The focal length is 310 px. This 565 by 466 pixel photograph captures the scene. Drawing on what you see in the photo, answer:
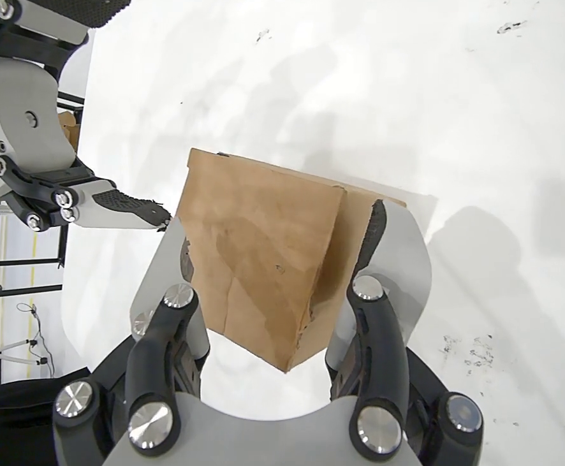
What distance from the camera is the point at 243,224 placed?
0.14 metres

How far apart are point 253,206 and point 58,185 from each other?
9.8 centimetres

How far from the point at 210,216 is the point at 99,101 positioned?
421 mm

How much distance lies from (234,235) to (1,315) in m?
3.70

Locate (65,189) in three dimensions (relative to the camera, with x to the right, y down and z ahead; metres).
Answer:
(-0.105, -0.021, 0.143)

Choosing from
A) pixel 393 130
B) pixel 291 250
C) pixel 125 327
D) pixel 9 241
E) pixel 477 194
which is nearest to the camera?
pixel 291 250

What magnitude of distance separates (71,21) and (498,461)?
305 mm

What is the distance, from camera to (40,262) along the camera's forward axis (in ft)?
4.40

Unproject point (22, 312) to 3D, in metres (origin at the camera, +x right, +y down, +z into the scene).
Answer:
(-2.096, 0.645, 2.416)

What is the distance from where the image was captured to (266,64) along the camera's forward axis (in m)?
0.24

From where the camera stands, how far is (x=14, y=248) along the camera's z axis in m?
2.43

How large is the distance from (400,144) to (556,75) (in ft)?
0.26

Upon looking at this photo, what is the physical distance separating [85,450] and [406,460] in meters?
0.06

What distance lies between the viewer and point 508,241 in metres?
0.15

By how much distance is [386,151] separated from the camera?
0.598 ft

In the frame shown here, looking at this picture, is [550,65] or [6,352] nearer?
[550,65]

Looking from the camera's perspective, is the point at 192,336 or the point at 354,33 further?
the point at 354,33

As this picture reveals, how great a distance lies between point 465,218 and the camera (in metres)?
0.16

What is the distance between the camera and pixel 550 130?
0.13m

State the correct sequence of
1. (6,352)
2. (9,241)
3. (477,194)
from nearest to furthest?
(477,194) < (6,352) < (9,241)

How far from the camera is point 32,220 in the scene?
0.16 meters

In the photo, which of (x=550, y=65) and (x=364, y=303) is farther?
(x=550, y=65)

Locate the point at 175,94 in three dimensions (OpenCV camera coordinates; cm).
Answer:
(-11.8, -14.9, 31.9)
